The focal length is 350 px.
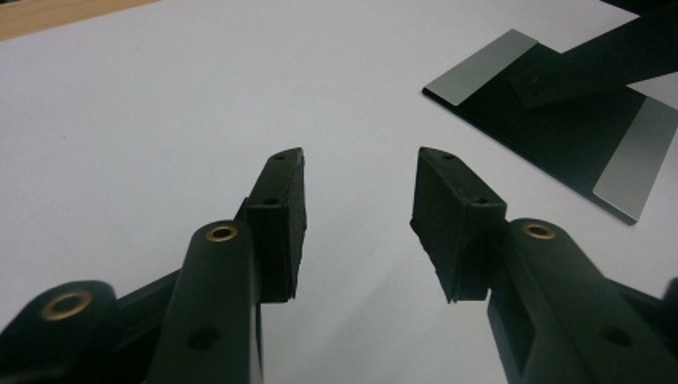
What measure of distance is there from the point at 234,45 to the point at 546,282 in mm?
276

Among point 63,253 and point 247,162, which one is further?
point 247,162

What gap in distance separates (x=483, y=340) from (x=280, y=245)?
12.0 centimetres

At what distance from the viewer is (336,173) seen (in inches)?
8.04

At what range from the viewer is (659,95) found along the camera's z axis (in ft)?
1.023

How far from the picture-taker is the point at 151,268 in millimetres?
154

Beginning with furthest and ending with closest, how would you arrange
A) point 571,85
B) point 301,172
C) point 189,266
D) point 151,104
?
1. point 571,85
2. point 151,104
3. point 301,172
4. point 189,266

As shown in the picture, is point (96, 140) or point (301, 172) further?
point (96, 140)

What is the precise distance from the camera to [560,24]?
382mm

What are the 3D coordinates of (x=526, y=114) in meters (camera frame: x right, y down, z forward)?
(0.143, -0.059, 0.263)

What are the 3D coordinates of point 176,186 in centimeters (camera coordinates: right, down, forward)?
(-8.6, -0.3, 18.3)

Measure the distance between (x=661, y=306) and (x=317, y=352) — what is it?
0.113 m

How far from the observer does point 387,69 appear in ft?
0.915

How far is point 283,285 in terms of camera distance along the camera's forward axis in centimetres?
8.5

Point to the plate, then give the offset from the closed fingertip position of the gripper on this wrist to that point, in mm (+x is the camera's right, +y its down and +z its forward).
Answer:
(560,127), offset (161, -44, 151)

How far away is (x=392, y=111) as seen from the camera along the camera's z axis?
24.7 cm

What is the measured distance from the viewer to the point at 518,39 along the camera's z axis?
34.1cm

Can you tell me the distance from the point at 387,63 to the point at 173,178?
0.191 meters
